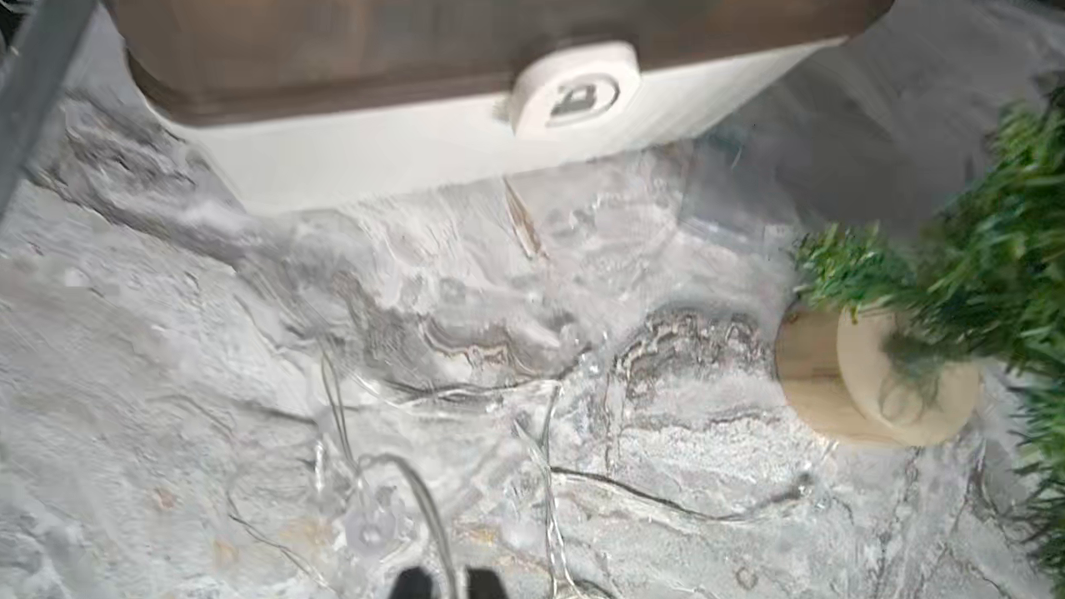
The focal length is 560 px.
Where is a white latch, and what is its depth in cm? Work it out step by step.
Pixel: (578, 84)
Edge pixels: (507, 109), (638, 69)
Apparent size = √((638 − 507)² + (109 − 69)²) = 137 px
Real size ≈ 5.1 cm
Distance = focal length × real size ÷ apparent size = 560 × 5.1 ÷ 137 = 20.8 cm
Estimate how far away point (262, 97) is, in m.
0.20
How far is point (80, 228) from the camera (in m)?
0.33
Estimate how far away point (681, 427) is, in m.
0.35
